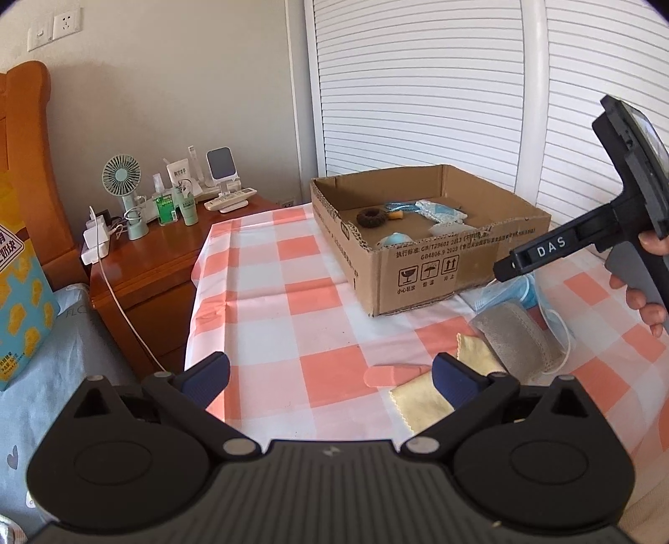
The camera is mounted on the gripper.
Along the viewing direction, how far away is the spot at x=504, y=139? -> Approx. 53.4 centimetres
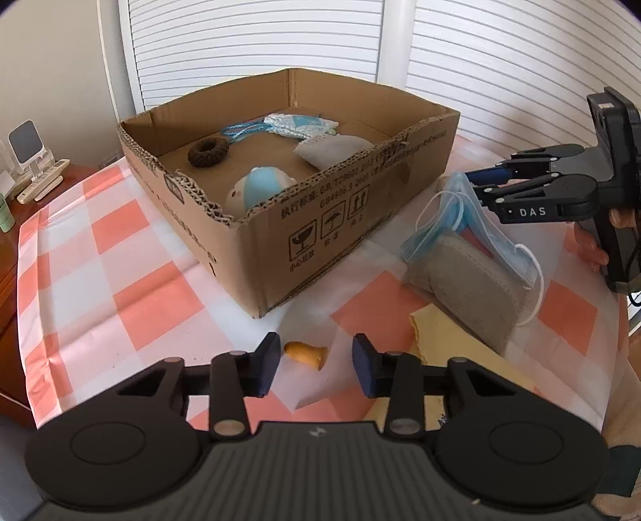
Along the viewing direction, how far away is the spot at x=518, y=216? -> Approx. 18.3 centimetres
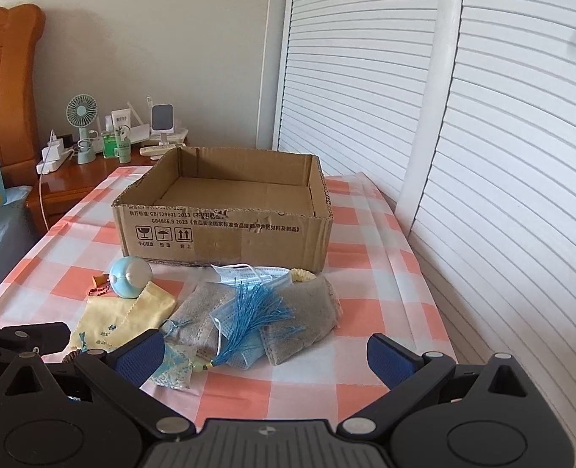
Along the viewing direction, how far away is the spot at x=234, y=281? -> Approx. 31.8 centimetres
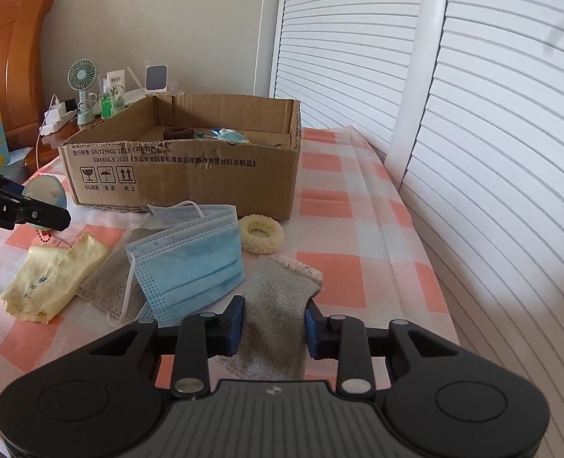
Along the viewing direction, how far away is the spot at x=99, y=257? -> Approx. 20.8 centimetres
